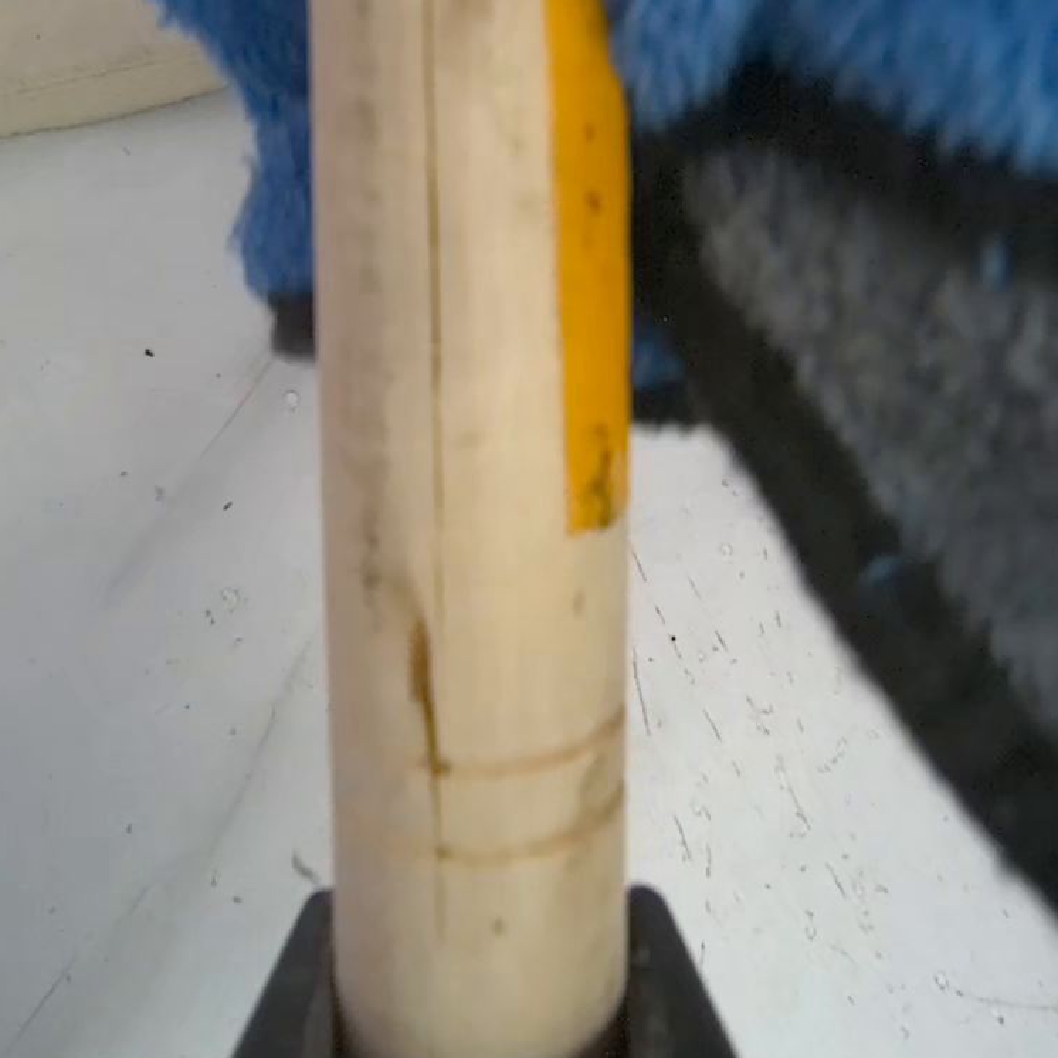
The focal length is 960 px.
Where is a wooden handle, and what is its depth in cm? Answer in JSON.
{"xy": [465, 94], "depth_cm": 6.1}
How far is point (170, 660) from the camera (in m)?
0.23
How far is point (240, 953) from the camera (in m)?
0.20
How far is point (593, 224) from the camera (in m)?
0.06
